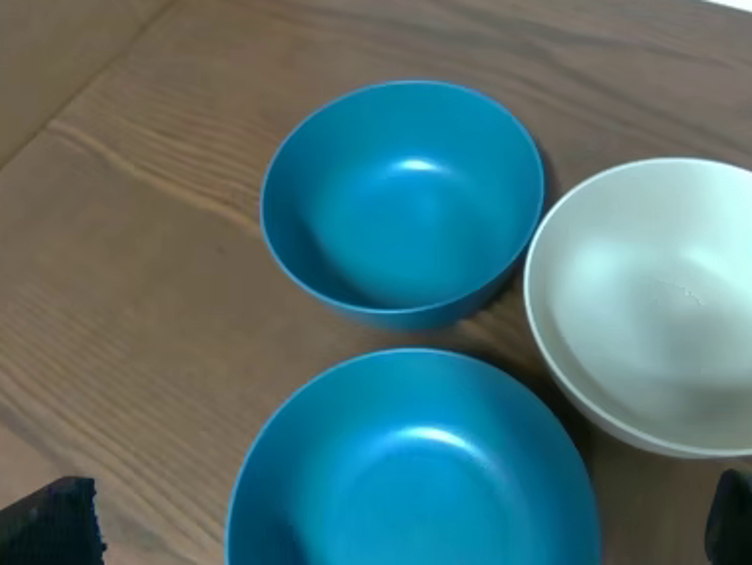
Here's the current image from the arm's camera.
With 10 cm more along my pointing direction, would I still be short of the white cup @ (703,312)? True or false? True.
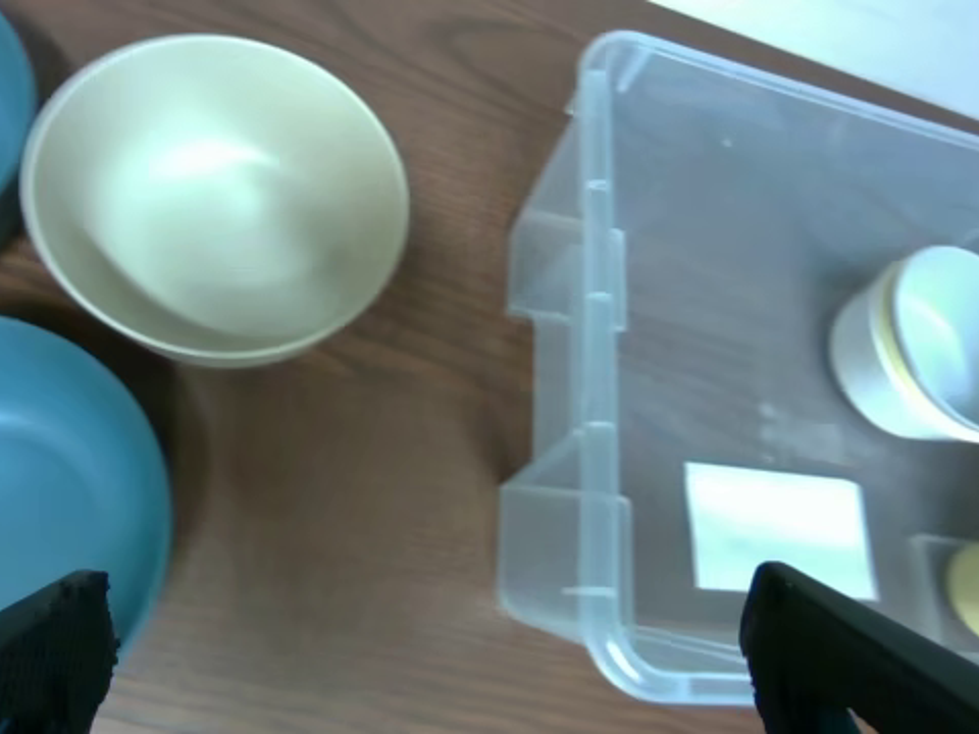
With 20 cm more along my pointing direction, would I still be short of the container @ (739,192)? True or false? True.
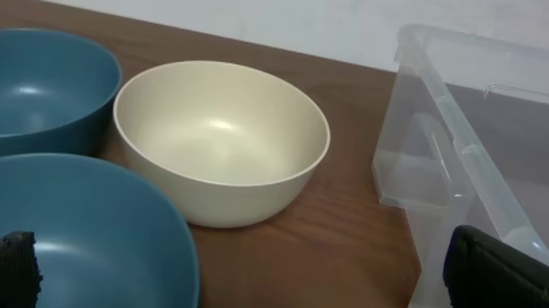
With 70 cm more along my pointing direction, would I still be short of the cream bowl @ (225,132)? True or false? False.
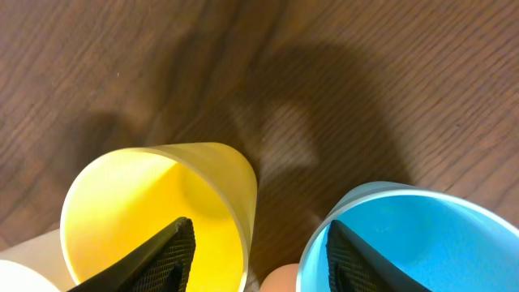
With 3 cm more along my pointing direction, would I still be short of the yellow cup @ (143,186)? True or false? True.
